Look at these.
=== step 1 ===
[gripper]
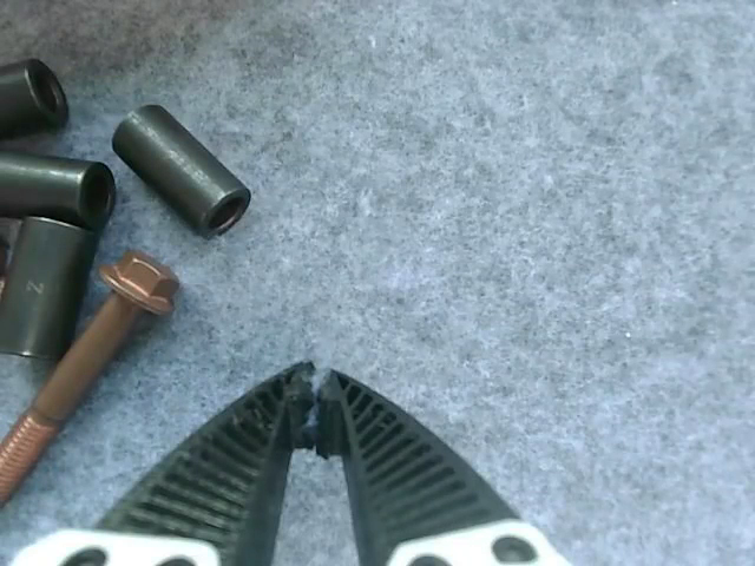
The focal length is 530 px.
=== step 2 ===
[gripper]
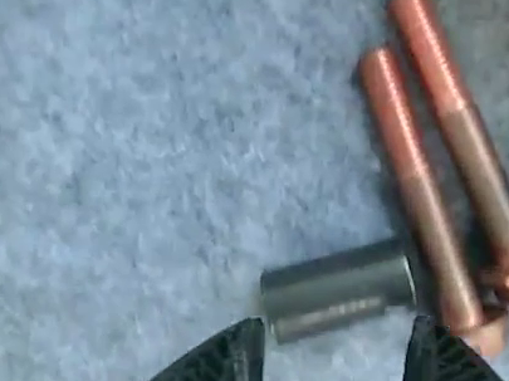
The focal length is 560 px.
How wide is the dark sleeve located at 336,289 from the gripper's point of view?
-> 1.8 cm
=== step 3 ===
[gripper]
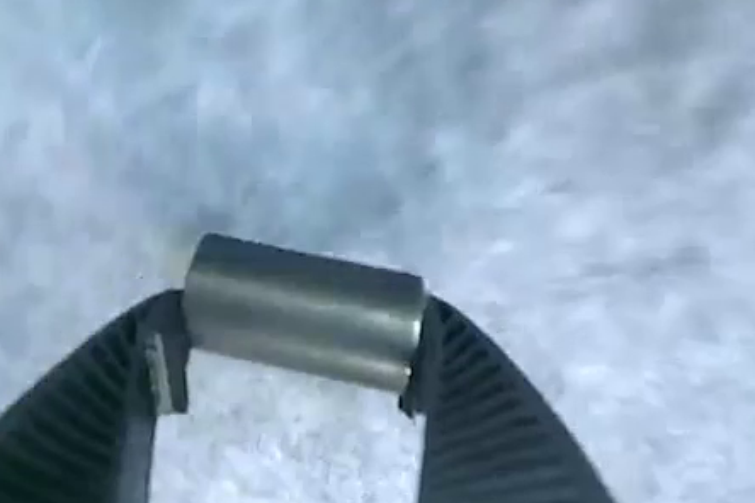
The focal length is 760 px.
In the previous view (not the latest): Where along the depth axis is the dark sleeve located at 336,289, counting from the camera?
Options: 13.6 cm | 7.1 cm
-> 13.6 cm
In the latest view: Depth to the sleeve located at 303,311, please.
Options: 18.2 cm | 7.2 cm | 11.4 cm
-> 11.4 cm
